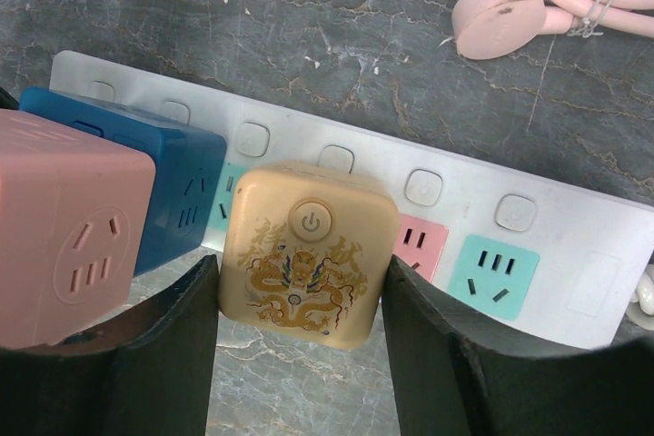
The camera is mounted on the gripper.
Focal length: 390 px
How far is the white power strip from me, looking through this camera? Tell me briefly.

Roughly 6.7 inches.

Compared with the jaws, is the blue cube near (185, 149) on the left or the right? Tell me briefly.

The blue cube near (185, 149)? left.

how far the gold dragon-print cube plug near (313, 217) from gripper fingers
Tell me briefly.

Around 1.1 inches to the gold dragon-print cube plug.

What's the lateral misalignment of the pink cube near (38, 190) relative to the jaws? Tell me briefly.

Looks like 2.4 inches to the left.

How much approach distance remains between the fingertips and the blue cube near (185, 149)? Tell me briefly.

1.4 inches.

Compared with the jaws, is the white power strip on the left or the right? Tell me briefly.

Should be right.

